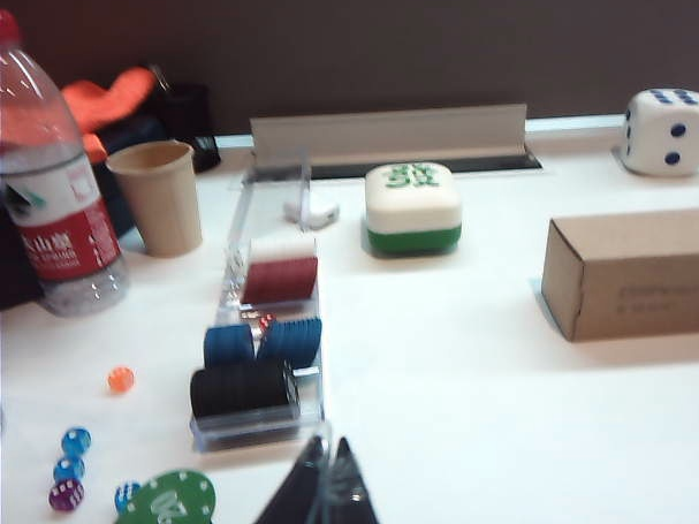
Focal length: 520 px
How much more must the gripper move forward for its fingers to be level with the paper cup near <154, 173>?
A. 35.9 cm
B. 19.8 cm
A. 35.9 cm
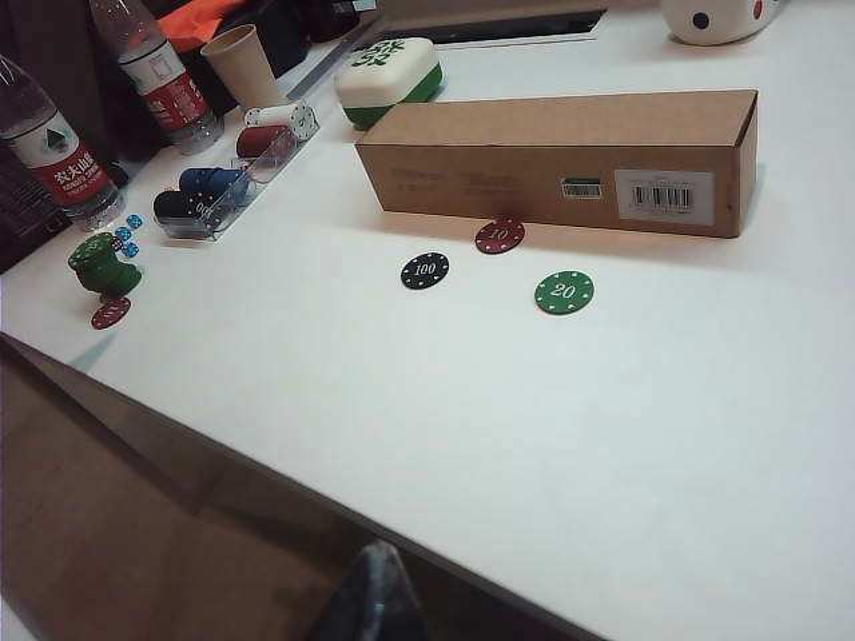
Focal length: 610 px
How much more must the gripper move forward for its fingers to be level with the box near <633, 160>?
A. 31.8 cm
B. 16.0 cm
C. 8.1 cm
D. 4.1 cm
A. 31.8 cm
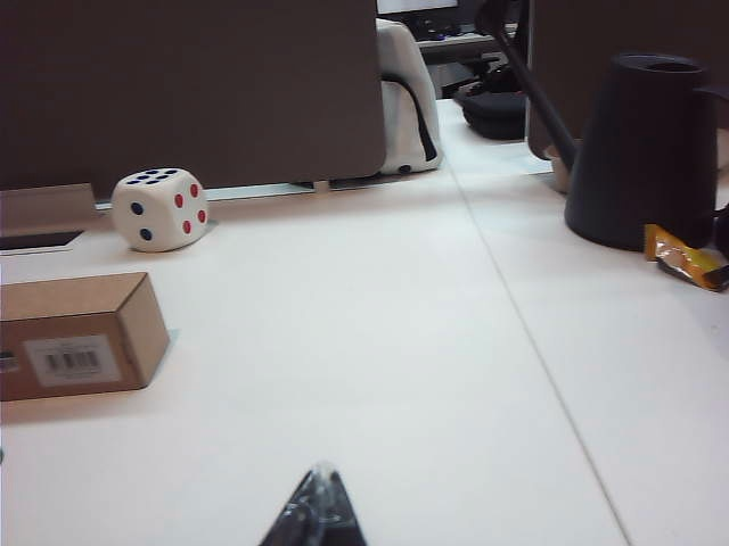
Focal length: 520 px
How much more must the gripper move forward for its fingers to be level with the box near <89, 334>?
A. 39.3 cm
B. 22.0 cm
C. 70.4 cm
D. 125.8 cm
B. 22.0 cm
